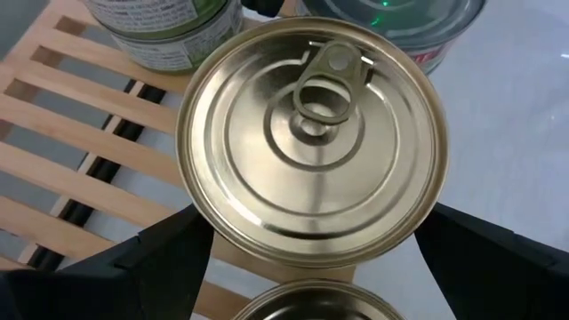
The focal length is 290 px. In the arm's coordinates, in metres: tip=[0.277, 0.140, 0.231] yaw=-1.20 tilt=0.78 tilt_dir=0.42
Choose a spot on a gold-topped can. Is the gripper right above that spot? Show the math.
Gold-topped can: pixel (311, 137)
Spot straight below the gripper: (313, 212)
Gap right in the image ≈ -0.001 m
Gap up in the image ≈ 0.020 m
Image right, in the arm's axes = (cos(yaw), sin(yaw)) = (cos(-1.20), sin(-1.20)) = (0.362, -0.932)
Image up, in the arm's axes = (-sin(yaw), cos(yaw)) = (0.932, 0.362)
Move = gap right · image right + gap up · image up = -0.001 · (0.362, -0.932) + 0.020 · (0.932, 0.362) = (0.018, 0.008) m
Goal = tip + move = (0.277, 0.140) + (0.018, 0.008) = (0.295, 0.148) m
Distance to move = √(0.018² + 0.008²) = 0.01970 m
Lined up (within 0.02 m)? 0.01970 < 0.02, so yes
